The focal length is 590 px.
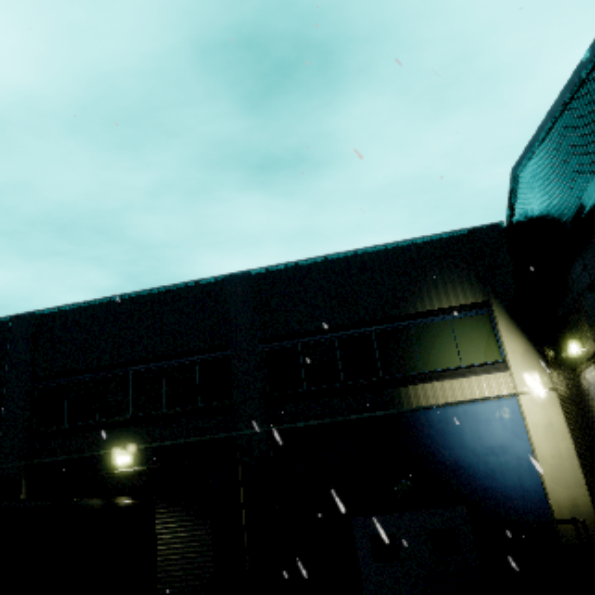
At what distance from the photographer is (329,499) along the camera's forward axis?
17.5 metres

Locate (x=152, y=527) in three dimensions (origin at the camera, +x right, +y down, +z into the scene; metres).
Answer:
(-4.18, 6.31, 17.56)

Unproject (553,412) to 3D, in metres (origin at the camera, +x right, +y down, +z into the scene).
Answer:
(6.69, 2.87, 16.93)

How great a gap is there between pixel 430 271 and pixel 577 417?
214 inches

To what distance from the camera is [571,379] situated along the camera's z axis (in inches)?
637

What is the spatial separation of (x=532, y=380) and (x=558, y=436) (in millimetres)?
1481

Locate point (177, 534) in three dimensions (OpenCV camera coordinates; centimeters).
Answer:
(-362, 674, 1826)

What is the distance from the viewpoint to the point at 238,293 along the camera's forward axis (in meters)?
19.5

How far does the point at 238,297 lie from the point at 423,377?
6.19 metres

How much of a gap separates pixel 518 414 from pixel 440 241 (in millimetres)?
5394

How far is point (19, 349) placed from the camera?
20395 millimetres

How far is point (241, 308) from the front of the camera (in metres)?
19.3

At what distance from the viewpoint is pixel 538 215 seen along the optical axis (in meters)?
15.5

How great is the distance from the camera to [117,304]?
20434 mm

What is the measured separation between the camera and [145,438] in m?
18.9

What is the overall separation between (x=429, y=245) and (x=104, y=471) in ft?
40.3

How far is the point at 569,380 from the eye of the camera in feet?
53.8
